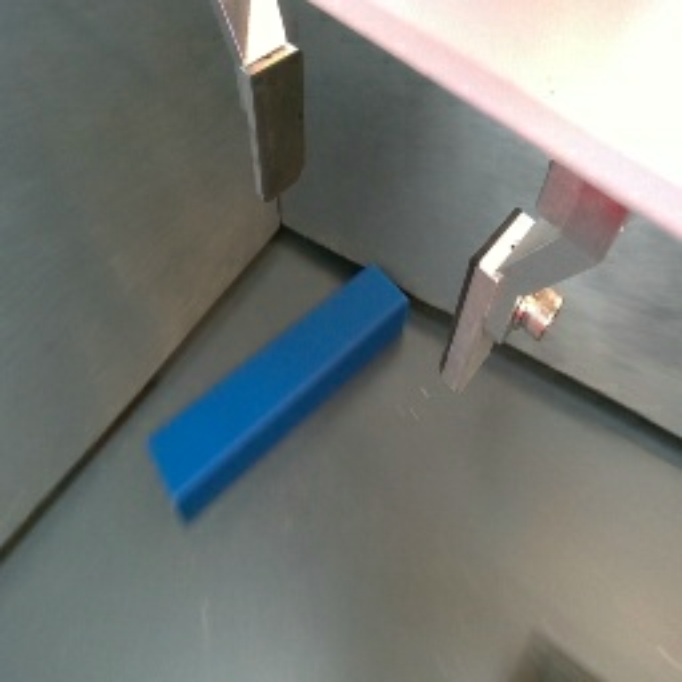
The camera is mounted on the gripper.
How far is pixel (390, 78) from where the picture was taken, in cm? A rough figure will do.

27 cm

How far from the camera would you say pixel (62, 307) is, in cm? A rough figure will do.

21 cm

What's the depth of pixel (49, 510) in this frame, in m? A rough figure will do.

0.20 m

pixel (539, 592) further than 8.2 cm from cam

Yes

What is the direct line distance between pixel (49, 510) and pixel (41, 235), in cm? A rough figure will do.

10 cm

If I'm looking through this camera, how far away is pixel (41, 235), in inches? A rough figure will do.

8 in

